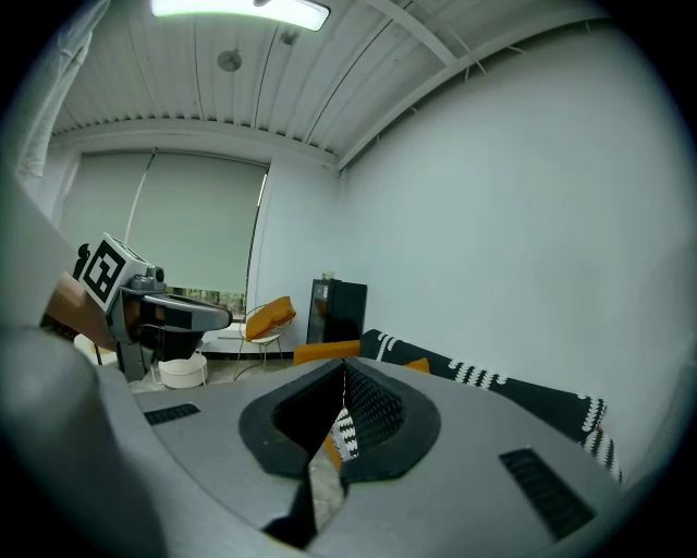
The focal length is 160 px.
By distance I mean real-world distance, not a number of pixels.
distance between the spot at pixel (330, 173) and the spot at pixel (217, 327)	99 inches
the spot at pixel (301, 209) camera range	76 inches
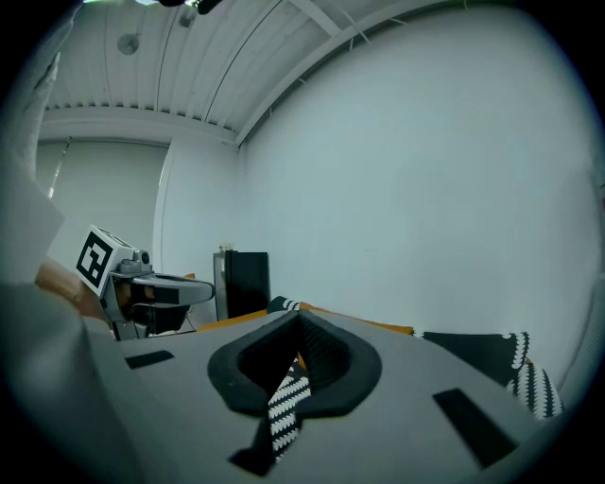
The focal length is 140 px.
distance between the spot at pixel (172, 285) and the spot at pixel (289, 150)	50 inches
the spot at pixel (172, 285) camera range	5 inches
